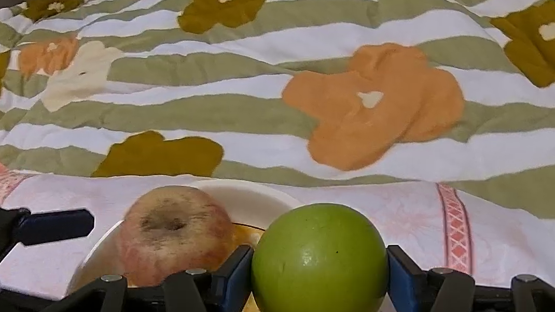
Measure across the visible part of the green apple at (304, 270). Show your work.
Real size ≈ 4.4 cm
Opposite edges: (251, 270), (387, 270)
Size in the image = 387 - 251 = 136 px
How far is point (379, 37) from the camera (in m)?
0.65
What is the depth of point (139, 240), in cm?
19.1
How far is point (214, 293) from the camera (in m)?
0.10
